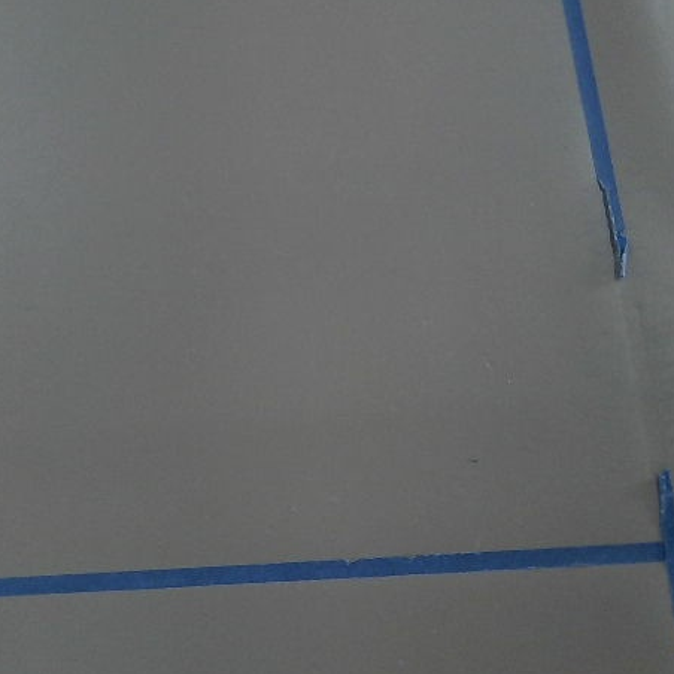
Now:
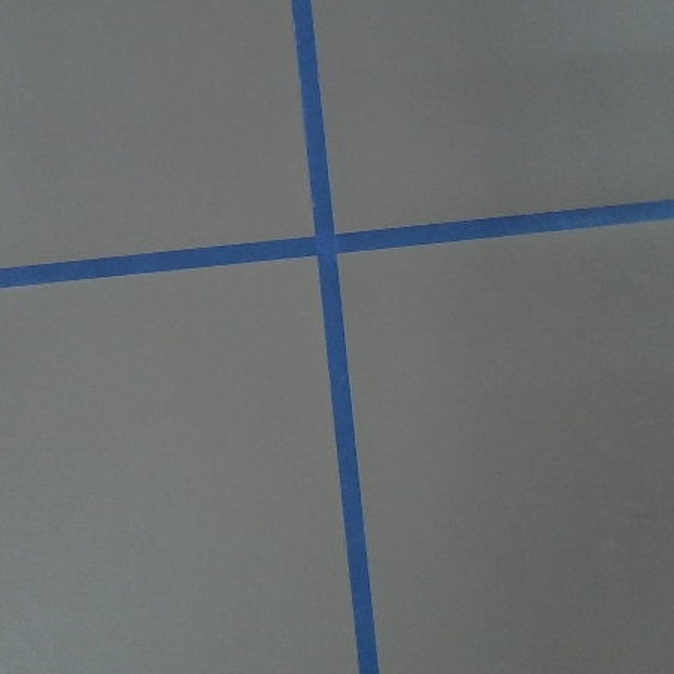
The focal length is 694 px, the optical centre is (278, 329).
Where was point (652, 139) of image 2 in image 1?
[225, 508]
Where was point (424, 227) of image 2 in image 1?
[22, 579]
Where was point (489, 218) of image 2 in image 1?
[79, 574]
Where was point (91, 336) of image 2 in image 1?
out of view
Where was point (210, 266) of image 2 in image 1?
out of view
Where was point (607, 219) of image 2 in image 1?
[181, 582]
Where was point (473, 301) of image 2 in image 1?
[57, 653]
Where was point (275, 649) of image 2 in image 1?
out of view
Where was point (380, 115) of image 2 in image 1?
out of view
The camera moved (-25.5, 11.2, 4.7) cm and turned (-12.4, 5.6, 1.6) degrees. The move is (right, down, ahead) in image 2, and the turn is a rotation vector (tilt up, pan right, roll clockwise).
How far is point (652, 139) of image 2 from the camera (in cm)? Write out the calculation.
In image 1: (225, 508)
Lens distortion: small
Without the rotation = (225, 508) rotated by (12.4, -5.6, -1.6) degrees = (161, 357)
Shift in x = 161 - 652 = -491 px
Pixels from centre = 161 - 278 = -117 px
Depth = (focal length * move right - pixels from centre * move ahead) / shift = (694 * (-25.5) - (-117) * 4.7) / (-491) = (-17697 - (-549.9)) / (-491) = -17147.1 / (-491) = 34.9 cm
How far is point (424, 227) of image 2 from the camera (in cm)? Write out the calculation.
In image 1: (22, 579)
Lens distortion: small
Without the rotation = (22, 579) rotated by (12.4, -5.6, -1.6) degrees = (-37, 433)
Shift in x = -37 - 424 = -461 px
Pixels from centre = -37 - 278 = -315 px
Depth = (focal length * move right - pixels from centre * move ahead) / shift = (694 * (-25.5) - (-315) * 4.7) / (-461) = (-17697 - (-1480.5)) / (-461) = -16216.5 / (-461) = 35.2 cm
